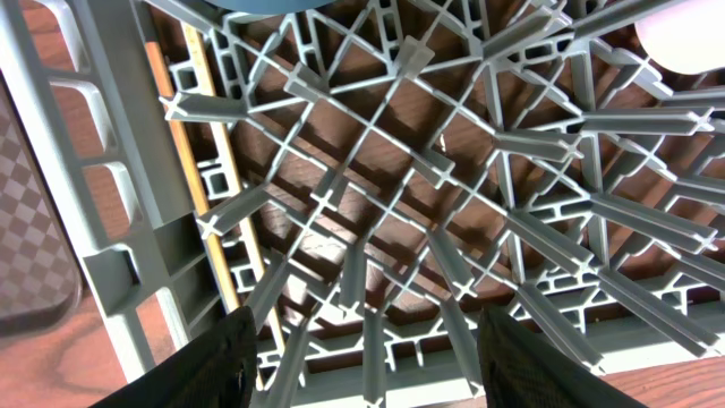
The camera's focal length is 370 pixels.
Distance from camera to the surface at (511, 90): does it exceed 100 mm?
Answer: yes
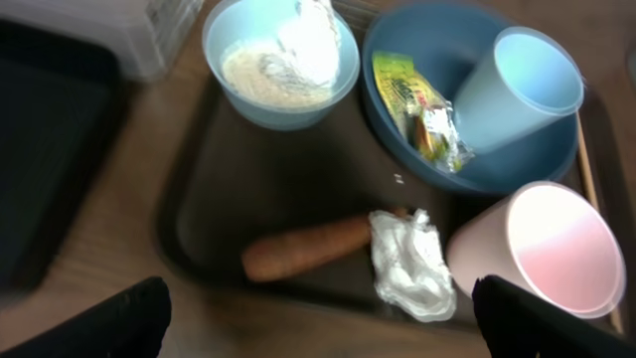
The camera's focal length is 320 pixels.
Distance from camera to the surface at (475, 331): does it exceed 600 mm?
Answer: no
